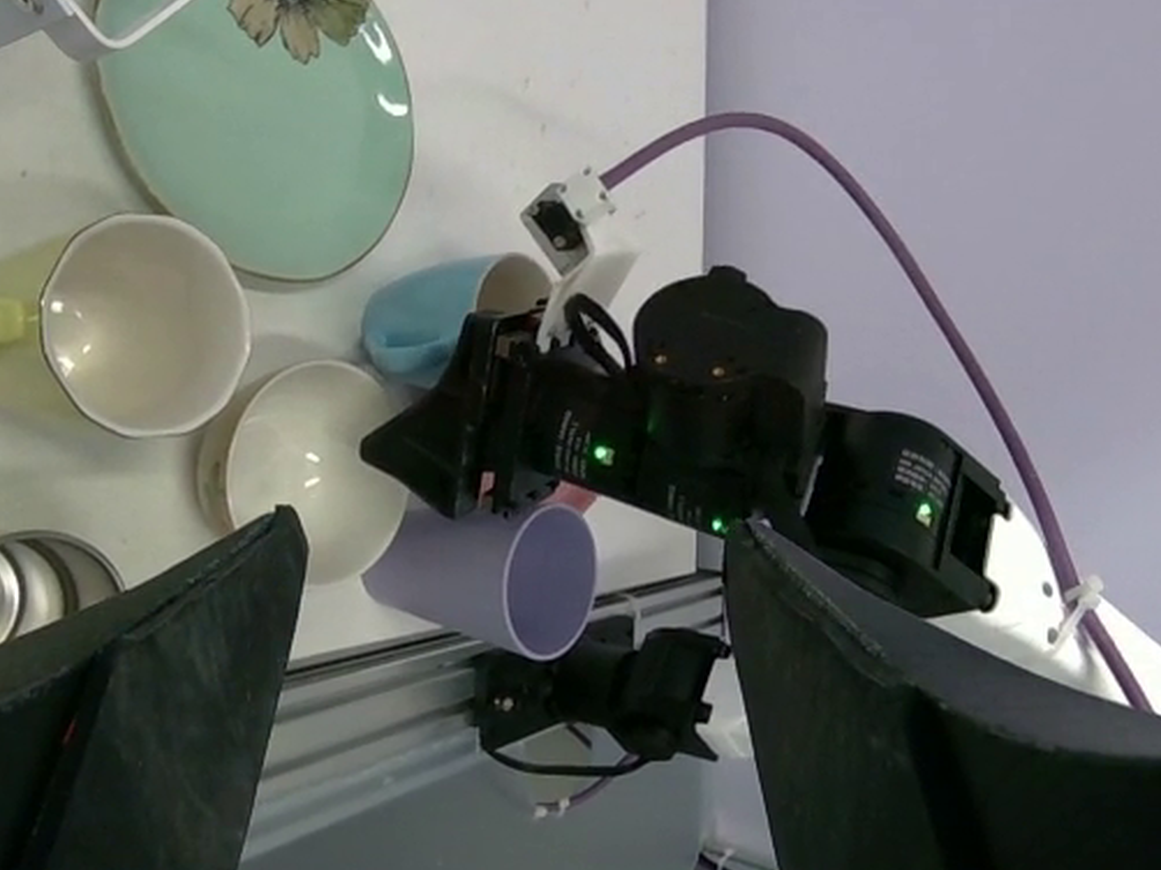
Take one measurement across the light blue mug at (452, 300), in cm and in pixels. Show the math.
Actual size ≈ 10.0 cm
Edge pixels: (375, 362), (511, 254)
Apparent size = sqrt((511 - 375)^2 + (362 - 254)^2) = 174 px
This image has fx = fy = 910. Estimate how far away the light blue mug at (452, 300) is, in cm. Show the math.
Depth = focal length * actual size / apparent size = 910 * 10.0 / 174 = 52.3 cm
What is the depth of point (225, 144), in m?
0.471
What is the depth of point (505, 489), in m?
0.424
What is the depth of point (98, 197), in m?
0.427
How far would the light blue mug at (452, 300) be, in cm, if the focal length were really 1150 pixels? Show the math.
Depth = focal length * actual size / apparent size = 1150 * 10.0 / 174 = 66.1 cm
